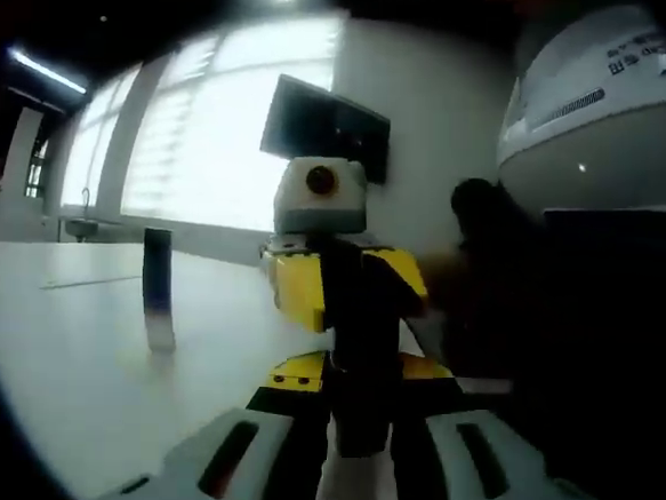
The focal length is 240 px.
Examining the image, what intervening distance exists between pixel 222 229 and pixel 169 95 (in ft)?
4.823

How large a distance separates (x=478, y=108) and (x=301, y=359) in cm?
167.3

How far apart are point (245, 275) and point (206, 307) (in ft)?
1.166

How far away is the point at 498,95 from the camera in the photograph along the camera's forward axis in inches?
43.76

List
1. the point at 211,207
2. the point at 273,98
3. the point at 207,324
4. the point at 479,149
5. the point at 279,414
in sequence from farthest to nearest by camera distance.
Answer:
the point at 211,207 > the point at 479,149 > the point at 273,98 > the point at 207,324 > the point at 279,414

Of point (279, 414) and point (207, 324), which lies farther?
point (207, 324)

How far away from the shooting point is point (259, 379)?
19.5 cm

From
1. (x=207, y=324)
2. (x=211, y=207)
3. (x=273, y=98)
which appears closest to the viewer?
(x=207, y=324)

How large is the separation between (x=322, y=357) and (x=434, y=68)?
1794 millimetres

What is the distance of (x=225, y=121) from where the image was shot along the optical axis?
1.371 m

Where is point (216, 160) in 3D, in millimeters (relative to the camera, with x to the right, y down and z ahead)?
(-764, -573, 1372)

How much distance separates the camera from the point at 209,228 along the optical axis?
1.373 m

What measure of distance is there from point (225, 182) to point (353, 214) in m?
1.381

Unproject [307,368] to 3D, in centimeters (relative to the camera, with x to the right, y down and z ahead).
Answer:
(-1.1, 5.0, 9.4)

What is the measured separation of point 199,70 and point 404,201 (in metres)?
2.034

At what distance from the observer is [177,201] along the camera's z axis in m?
1.410

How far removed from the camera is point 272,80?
1.338 meters

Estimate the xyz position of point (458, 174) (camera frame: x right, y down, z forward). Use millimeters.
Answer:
(678, -413, 1148)

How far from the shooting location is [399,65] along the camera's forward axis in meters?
1.213

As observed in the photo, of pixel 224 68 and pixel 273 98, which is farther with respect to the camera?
pixel 224 68

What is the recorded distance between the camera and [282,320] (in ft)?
1.201

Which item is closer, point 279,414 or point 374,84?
point 279,414

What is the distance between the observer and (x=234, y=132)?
1360 mm
